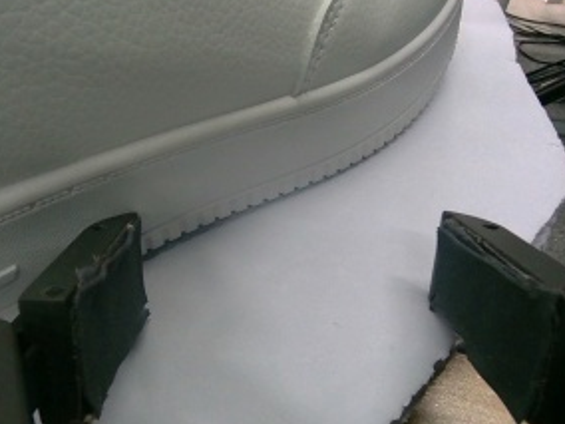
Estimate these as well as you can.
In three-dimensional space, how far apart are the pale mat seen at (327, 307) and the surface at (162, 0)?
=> Around 7.6 centimetres.
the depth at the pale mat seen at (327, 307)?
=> Around 10.8 centimetres.
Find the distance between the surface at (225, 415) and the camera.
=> Around 8.9 centimetres.
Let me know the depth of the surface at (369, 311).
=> Around 10.7 centimetres.
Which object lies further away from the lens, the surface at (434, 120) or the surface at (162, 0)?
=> The surface at (434, 120).
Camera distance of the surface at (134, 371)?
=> Around 9.4 centimetres.
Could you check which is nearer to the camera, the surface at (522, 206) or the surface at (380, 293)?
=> The surface at (380, 293).
